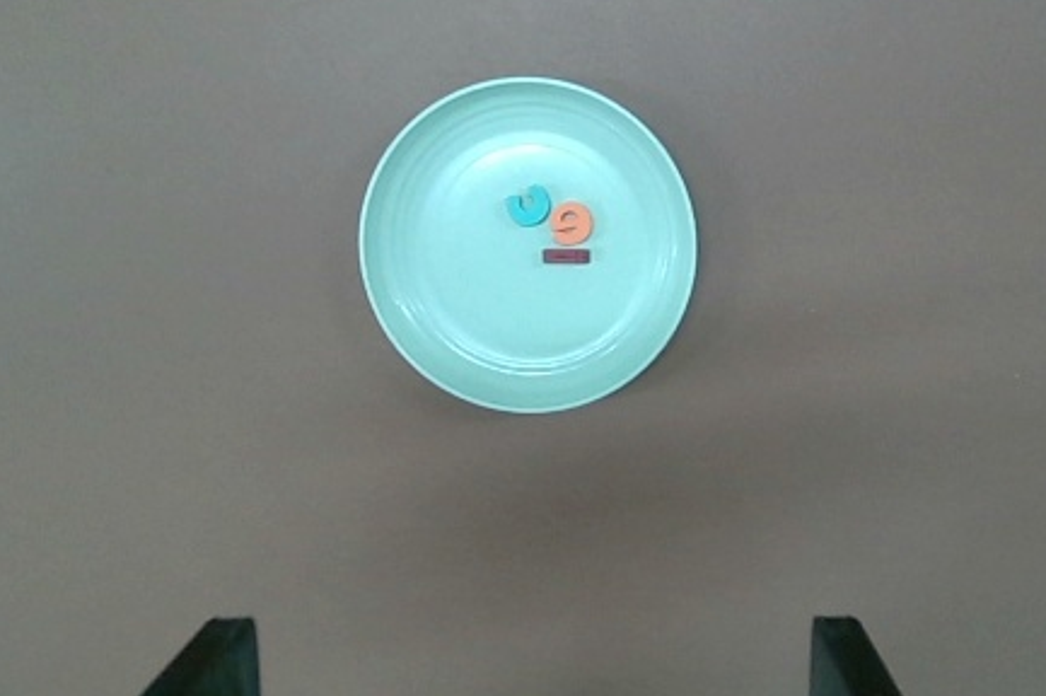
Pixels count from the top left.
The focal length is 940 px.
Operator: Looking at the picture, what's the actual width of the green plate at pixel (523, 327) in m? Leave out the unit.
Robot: 0.20
